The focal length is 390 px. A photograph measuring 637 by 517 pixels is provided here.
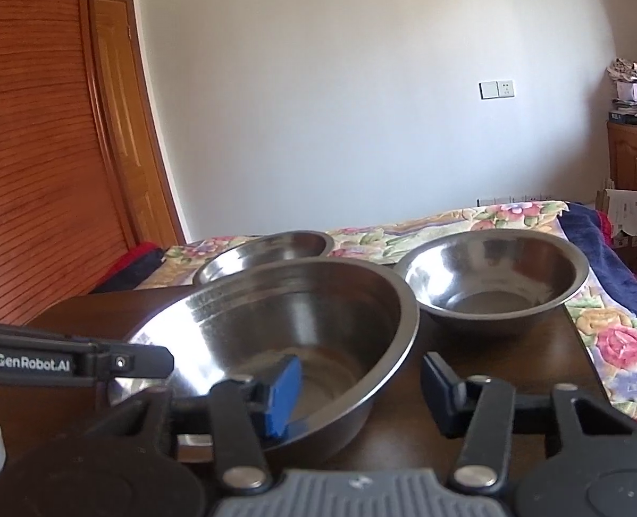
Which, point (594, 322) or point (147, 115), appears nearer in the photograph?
point (594, 322)

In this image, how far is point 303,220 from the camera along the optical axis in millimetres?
2158

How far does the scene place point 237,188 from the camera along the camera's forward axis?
7.201ft

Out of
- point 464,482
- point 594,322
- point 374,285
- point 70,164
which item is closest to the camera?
point 464,482

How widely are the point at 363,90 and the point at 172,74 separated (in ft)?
3.765

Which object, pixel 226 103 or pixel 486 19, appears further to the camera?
pixel 226 103

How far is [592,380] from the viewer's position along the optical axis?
15.9 cm

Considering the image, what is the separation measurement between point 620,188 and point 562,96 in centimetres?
53.9

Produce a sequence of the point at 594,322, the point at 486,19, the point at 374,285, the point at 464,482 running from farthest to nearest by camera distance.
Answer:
1. the point at 486,19
2. the point at 594,322
3. the point at 374,285
4. the point at 464,482

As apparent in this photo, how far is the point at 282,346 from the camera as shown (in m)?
0.213

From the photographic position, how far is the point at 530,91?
1564 mm

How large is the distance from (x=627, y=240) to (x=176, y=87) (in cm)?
247.5

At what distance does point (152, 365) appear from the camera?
0.590 ft

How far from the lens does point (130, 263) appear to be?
122.9 cm

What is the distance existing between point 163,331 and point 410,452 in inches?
5.32

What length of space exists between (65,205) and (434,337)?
1201mm

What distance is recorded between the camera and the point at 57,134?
99.3 cm

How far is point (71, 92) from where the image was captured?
1.031 meters

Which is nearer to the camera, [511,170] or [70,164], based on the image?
[70,164]

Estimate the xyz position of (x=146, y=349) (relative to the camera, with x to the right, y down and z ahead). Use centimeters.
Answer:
(-8.6, 4.4, 17.8)

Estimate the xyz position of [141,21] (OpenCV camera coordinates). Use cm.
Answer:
(-114.8, -146.6, 193.4)

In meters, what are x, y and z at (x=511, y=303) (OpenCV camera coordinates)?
(0.132, 0.030, 0.244)

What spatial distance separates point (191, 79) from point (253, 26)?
0.476 m
